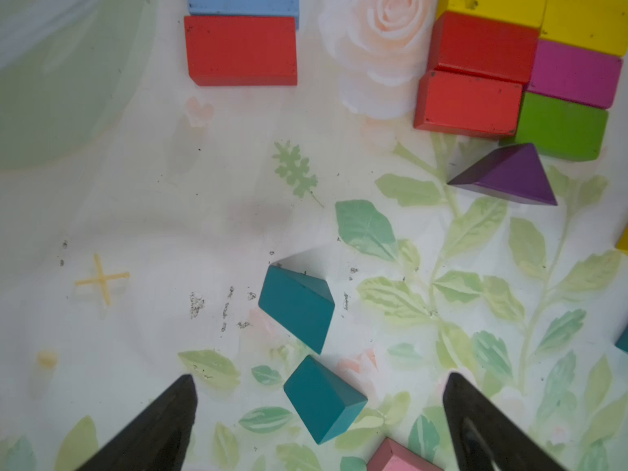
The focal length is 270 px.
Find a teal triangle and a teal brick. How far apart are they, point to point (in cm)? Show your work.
Teal triangle: at (296, 306), depth ≈ 16.5 cm
Teal brick: at (324, 399), depth ≈ 18.1 cm
Gap across the image ≈ 6.3 cm
Depth gap = 18.1 - 16.5 = 1.6 cm
Distance = sqrt(gap across the image^2 + depth gap^2) = sqrt(6.3^2 + 1.6^2) = 6.5 cm
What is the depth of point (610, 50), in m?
0.171
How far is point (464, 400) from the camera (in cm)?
8.4
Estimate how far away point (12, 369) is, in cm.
17.8
